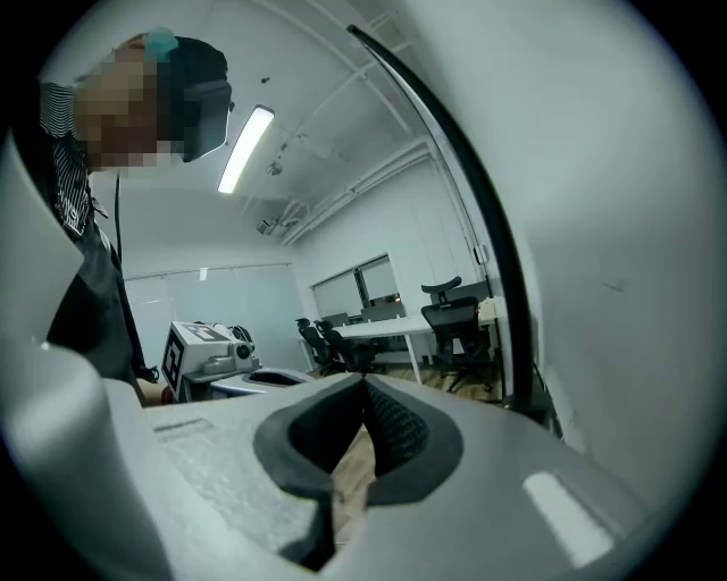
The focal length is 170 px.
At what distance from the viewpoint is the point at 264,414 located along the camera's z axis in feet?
0.179

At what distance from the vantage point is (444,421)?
0.058 m

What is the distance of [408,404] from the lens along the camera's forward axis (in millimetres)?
72

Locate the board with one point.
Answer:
[612,227]

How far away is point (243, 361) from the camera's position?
170mm

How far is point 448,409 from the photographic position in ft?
0.217

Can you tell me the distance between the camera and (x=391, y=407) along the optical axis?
0.080 m

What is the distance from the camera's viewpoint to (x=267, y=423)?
0.164ft

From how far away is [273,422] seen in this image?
5.2 cm
